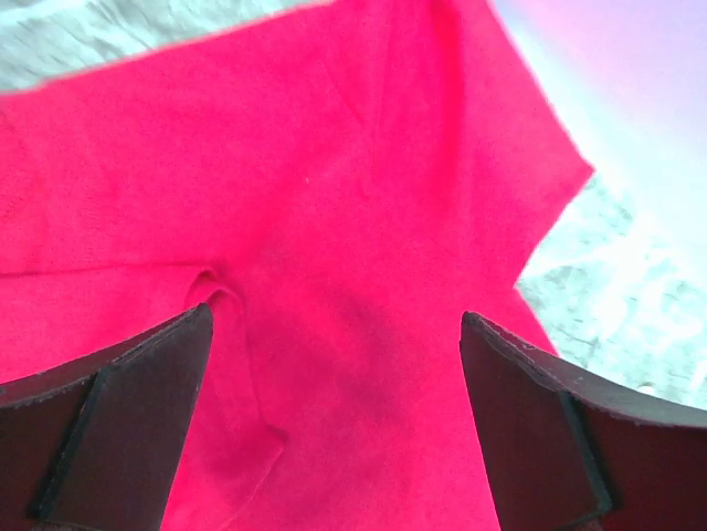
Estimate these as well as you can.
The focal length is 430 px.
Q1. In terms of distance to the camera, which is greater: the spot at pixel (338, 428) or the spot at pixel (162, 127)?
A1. The spot at pixel (338, 428)

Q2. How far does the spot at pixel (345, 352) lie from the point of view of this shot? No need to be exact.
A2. Approximately 24 centimeters

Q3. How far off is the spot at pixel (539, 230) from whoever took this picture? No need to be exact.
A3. Approximately 28 centimeters

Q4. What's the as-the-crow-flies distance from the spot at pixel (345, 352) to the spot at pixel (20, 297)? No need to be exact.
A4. Approximately 16 centimeters

